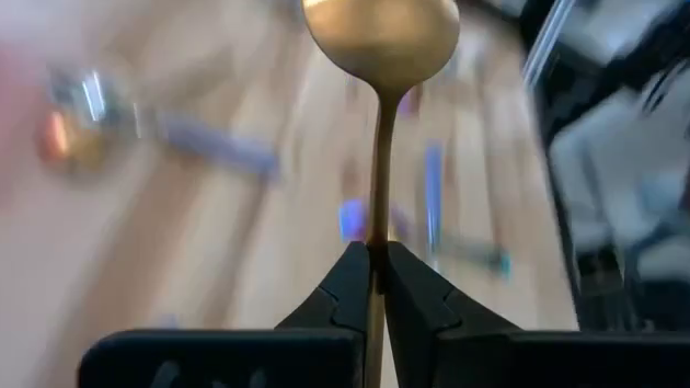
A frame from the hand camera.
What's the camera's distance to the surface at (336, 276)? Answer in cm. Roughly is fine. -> Its depth is about 8 cm.
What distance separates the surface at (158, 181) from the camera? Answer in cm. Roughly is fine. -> Around 25 cm.
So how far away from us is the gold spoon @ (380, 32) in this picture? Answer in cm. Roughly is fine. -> It's 9 cm away.
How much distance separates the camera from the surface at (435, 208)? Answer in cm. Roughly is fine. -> Approximately 34 cm.
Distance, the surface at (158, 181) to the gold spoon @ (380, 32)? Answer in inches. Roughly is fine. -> The distance is about 9 in.
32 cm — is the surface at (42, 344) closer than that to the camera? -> Yes
